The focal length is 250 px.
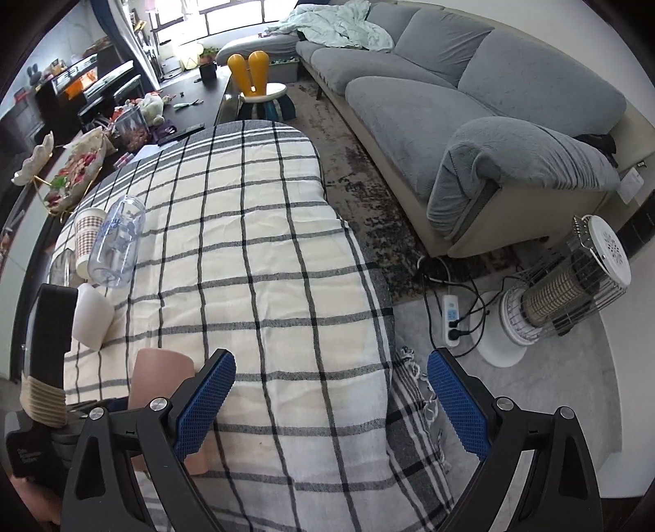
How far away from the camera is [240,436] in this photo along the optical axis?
193 millimetres

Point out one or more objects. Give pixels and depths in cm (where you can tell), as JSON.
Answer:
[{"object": "grey sofa", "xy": [471, 102], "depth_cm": 74.9}, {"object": "heater", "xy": [565, 287]}, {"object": "power strip", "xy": [449, 316], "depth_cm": 73.1}]

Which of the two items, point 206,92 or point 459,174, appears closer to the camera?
point 459,174

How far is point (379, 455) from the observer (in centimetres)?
17.4

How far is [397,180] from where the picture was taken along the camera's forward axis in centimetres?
72.9

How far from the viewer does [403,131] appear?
582 mm

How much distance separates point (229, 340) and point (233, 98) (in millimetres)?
1376

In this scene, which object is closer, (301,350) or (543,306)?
(301,350)

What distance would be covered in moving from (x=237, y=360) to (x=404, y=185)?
0.67m

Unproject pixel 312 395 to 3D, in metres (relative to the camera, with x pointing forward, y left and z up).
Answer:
(0.214, 0.017, -0.104)

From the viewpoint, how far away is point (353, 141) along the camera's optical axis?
1187 millimetres

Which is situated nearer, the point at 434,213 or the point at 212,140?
the point at 212,140

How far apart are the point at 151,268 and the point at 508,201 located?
0.60 m

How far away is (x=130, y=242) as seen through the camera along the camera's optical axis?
0.806 feet

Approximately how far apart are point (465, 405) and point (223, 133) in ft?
1.77

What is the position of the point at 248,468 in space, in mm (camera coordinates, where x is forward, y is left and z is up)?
(178, 77, -174)

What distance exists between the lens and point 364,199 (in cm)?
98.3

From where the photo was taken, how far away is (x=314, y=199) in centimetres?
31.9
